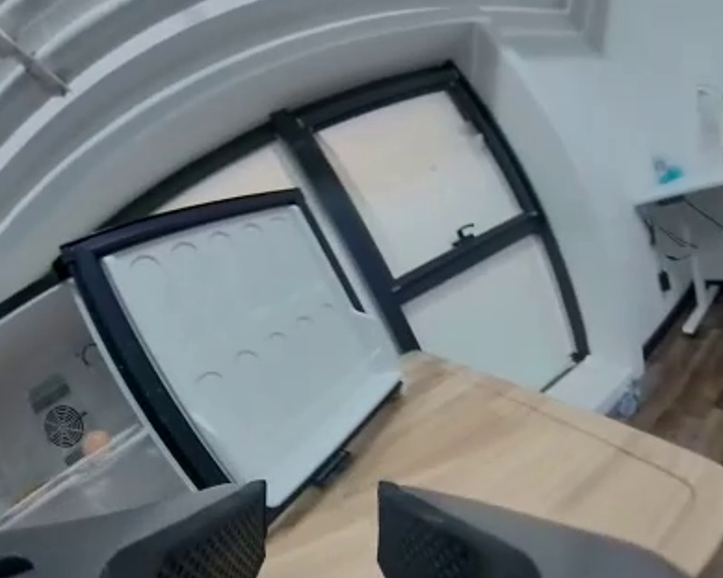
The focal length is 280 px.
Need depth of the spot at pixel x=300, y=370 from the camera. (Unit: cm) Approximately 40.6 cm.
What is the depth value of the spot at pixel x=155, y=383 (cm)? Approximately 25.5 cm.
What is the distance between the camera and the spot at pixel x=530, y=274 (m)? Approximately 1.309 m.
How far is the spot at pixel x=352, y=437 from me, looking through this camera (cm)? Approximately 37.8 cm.
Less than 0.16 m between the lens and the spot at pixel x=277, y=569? No.
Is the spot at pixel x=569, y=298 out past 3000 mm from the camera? No.
